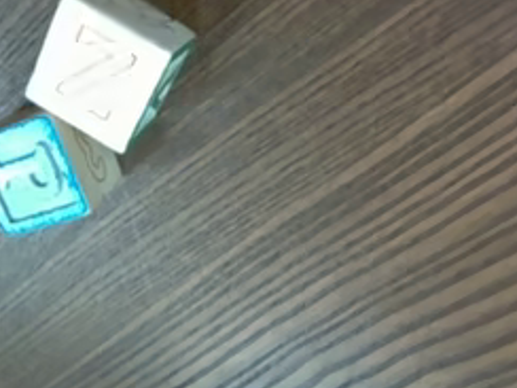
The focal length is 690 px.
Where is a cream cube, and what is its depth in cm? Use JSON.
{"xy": [115, 54], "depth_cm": 16.7}
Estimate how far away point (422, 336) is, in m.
0.214
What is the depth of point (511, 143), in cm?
18.1
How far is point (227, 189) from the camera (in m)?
0.208
